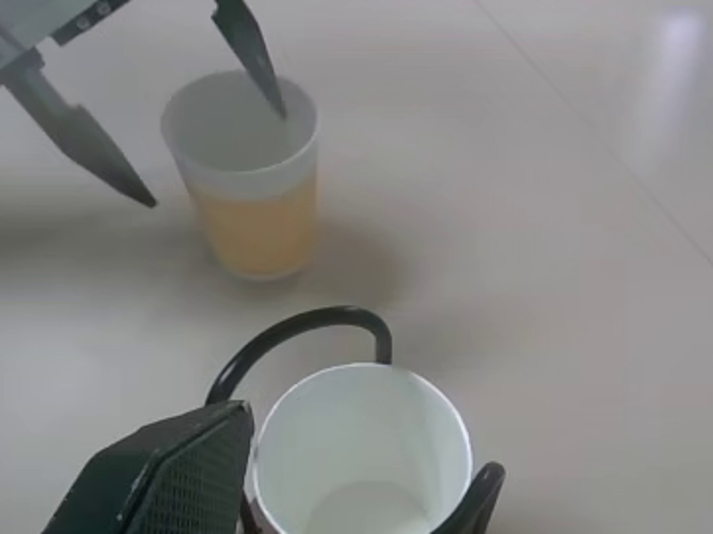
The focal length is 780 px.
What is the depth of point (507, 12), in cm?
54.7
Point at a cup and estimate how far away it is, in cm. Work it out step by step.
Location: (260, 200)
Edges: (182, 175), (316, 175)
Size in pixels = 316 - 182 = 134 px
Actual size ~ 5.9 cm
Depth = focal length * actual size / size in pixels = 780 * 5.9 / 134 = 34.3 cm
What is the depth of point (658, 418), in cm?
37.1
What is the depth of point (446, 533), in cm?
22.6
